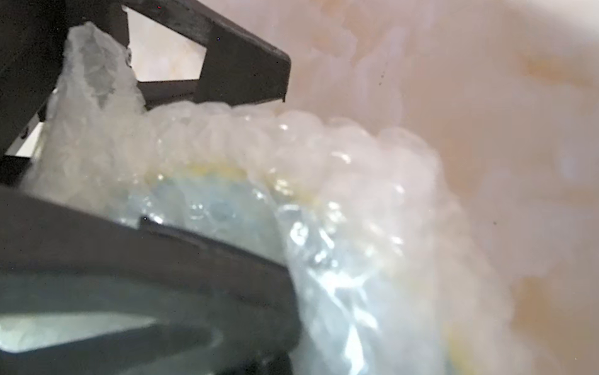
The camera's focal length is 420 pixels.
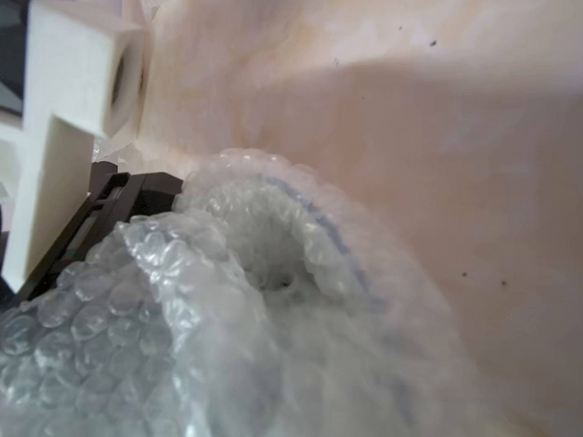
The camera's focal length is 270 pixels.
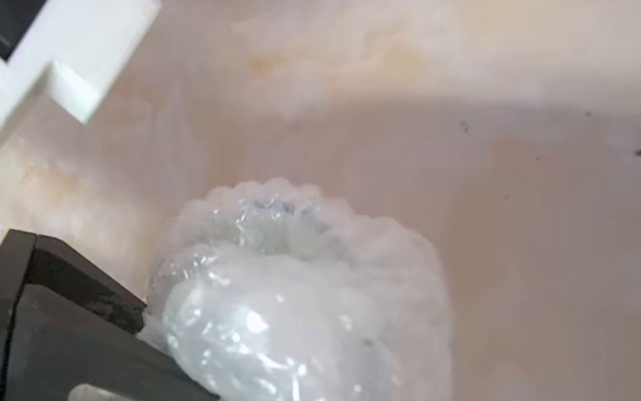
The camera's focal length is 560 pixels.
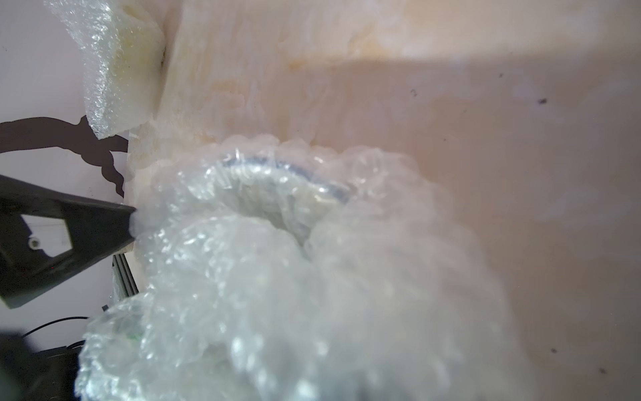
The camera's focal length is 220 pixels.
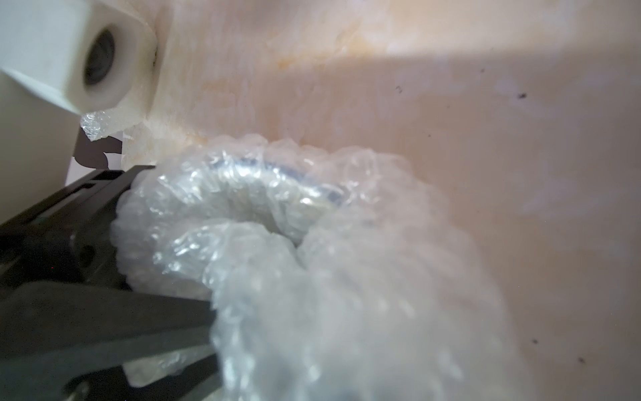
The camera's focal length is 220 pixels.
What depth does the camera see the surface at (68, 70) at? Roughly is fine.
About 61 mm.
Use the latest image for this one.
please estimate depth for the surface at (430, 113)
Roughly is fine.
About 93 mm.
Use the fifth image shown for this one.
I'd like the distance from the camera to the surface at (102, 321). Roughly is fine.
About 60 mm.
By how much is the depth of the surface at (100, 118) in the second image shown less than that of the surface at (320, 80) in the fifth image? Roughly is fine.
58 mm.
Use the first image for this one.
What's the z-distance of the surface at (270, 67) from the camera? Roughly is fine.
About 137 mm.
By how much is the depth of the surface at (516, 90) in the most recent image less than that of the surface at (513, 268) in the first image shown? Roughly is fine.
44 mm.
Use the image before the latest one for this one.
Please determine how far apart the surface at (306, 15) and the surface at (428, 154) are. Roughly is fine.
About 116 mm.
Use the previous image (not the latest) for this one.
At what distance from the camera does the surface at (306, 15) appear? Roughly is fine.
About 144 mm.
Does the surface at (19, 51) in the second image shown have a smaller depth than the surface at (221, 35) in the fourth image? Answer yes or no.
Yes.
